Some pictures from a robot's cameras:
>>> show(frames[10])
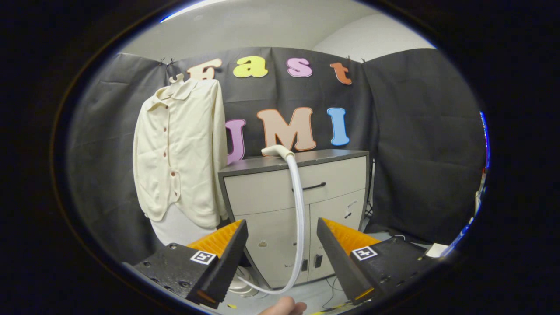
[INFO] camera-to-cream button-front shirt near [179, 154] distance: 375 mm
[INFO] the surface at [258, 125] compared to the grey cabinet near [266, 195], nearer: the grey cabinet near [266, 195]
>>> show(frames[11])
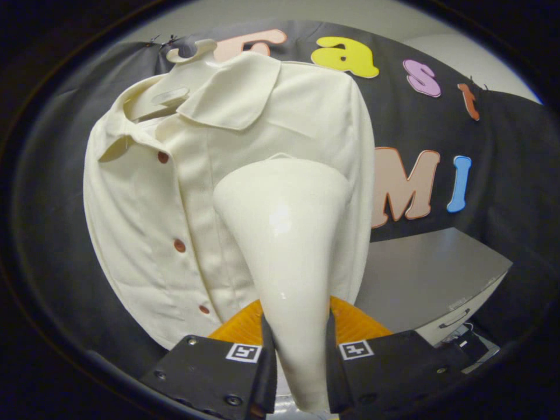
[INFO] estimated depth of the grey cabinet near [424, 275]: 307 mm
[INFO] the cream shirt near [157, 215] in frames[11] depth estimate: 170 mm
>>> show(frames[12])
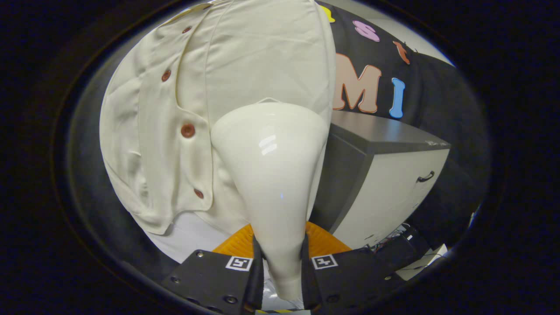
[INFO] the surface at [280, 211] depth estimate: 93 mm
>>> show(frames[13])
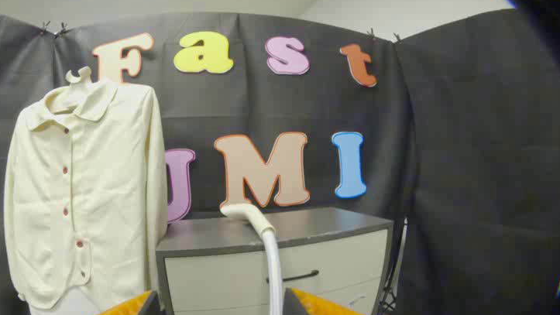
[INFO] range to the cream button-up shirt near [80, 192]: 393 mm
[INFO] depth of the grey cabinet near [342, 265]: 511 mm
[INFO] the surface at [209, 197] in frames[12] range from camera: 141 mm
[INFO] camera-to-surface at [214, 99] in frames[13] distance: 898 mm
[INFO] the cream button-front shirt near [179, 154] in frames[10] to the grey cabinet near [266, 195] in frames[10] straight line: 323 mm
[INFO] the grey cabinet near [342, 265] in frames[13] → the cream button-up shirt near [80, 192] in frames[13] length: 599 mm
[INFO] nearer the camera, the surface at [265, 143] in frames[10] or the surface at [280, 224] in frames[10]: the surface at [280, 224] in frames[10]
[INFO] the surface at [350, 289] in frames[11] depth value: 209 mm
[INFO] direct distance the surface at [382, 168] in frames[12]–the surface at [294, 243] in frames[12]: 153 mm
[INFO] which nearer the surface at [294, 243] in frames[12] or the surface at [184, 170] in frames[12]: the surface at [294, 243] in frames[12]
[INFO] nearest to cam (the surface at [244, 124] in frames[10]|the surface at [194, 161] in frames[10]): the surface at [194, 161] in frames[10]
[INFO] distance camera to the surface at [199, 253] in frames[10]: 63 mm
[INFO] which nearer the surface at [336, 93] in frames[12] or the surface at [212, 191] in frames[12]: the surface at [212, 191] in frames[12]
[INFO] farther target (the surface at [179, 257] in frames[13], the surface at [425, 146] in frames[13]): the surface at [425, 146] in frames[13]
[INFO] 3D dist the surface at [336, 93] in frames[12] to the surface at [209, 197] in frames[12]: 601 mm
